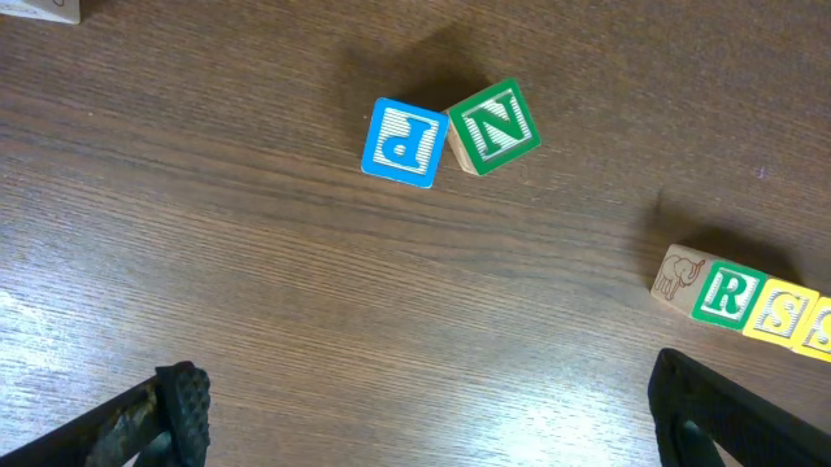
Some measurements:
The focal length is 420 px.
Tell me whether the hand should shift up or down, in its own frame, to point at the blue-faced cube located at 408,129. up
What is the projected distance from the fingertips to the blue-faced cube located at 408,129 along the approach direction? approx. 98 mm
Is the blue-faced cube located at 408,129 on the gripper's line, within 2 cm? no
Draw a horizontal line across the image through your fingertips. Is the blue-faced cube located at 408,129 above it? yes
